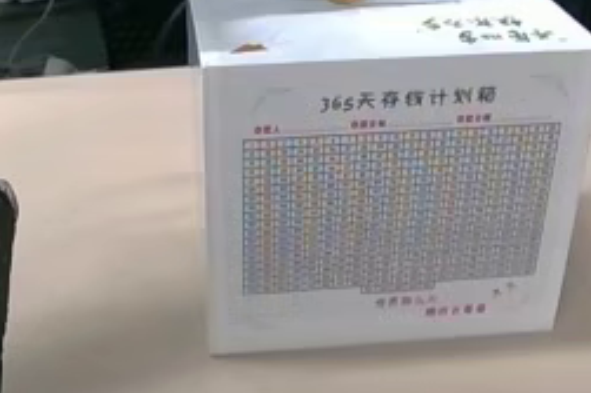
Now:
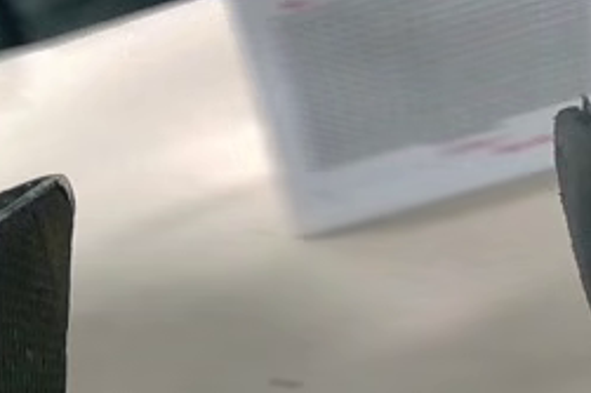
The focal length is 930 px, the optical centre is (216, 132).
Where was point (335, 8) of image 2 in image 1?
[306, 142]
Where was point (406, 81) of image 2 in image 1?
[356, 227]
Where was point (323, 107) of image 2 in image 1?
[270, 234]
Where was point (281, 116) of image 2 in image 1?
[226, 234]
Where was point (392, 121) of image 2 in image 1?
[332, 262]
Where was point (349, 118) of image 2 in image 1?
[292, 251]
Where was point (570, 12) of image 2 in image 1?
[526, 197]
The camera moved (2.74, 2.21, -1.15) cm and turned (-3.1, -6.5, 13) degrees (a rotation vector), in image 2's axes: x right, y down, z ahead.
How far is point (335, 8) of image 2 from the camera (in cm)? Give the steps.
In image 1: (306, 142)
Lens distortion: small
With the camera's turn undone = (306, 142) rotated by (3.1, 6.5, -13) degrees = (408, 59)
Parallax in x = 408 - 335 = 73 px
Pixels from centre = 408 - 216 = 192 px
Depth = (focal length · move right - pixels from centre · move ahead) / parallax = (930 · 2.74 - 192 · (-1.15)) / 73 = (2548.2 - (-220.8)) / 73 = 2769 / 73 = 37.9 cm
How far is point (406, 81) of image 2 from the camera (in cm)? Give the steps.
In image 1: (356, 227)
Lens distortion: small
With the camera's turn undone = (356, 227) rotated by (3.1, 6.5, -13) degrees = (477, 132)
Parallax in x = 477 - 406 = 71 px
Pixels from centre = 477 - 216 = 261 px
Depth = (focal length · move right - pixels from centre · move ahead) / parallax = (930 · 2.74 - 261 · (-1.15)) / 71 = (2548.2 - (-300.15)) / 71 = 2848.35 / 71 = 40.1 cm
